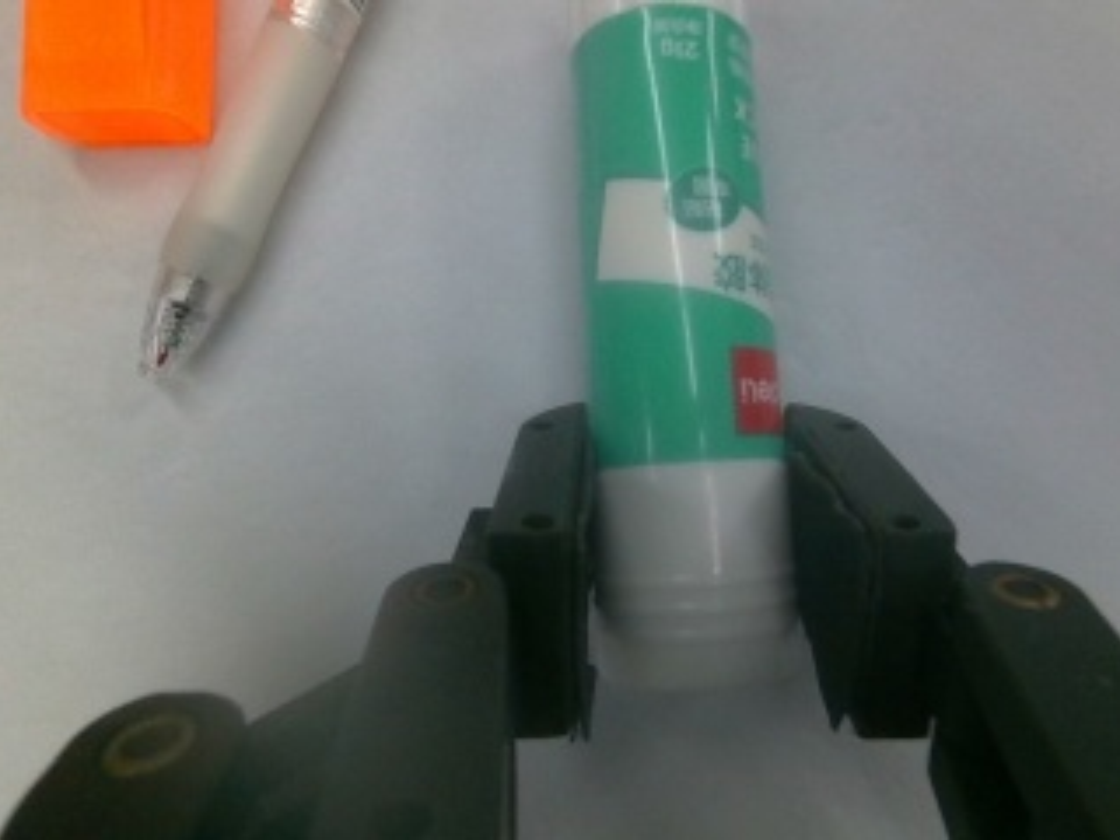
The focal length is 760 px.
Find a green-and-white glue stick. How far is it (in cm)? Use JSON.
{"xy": [684, 393], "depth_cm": 7.7}
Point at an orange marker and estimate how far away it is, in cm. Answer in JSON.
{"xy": [117, 54], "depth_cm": 10.4}
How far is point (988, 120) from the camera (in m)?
0.116
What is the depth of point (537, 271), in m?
0.114
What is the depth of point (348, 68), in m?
0.117
